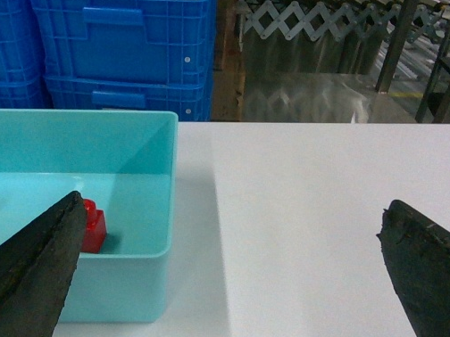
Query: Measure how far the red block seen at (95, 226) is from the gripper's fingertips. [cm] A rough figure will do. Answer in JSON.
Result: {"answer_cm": 31}
